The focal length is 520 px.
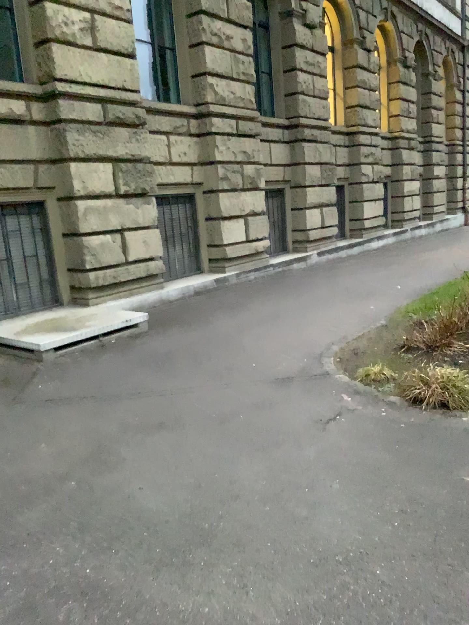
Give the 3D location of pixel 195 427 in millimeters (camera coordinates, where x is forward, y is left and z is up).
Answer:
(3641, 266, -852)

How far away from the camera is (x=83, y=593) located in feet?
6.98

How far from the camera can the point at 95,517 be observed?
2.65 meters

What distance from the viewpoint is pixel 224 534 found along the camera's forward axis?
2.45 m

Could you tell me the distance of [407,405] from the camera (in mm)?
3807

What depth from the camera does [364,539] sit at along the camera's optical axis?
7.69 ft

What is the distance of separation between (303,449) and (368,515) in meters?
0.76

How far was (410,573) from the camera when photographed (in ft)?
6.95

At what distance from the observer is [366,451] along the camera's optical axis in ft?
10.3

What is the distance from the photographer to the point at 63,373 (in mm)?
4797

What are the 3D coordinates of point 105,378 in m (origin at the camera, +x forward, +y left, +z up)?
(4.66, 1.15, -0.65)

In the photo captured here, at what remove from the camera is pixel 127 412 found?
157 inches

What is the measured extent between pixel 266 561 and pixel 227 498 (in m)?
0.53

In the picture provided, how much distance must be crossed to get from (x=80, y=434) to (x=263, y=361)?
6.14 feet

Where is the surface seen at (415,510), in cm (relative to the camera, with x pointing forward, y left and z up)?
(253, -89, -100)

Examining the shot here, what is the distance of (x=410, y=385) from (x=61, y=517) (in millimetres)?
2644

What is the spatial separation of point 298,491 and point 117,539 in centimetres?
95
